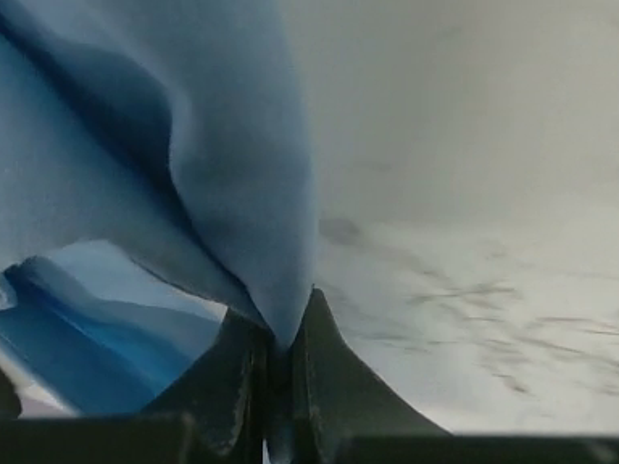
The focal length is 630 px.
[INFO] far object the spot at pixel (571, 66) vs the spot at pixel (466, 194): spot at pixel (466, 194)
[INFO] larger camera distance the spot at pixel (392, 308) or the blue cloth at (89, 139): spot at pixel (392, 308)
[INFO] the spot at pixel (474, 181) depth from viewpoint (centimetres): 12.2
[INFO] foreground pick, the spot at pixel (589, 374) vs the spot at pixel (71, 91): spot at pixel (71, 91)
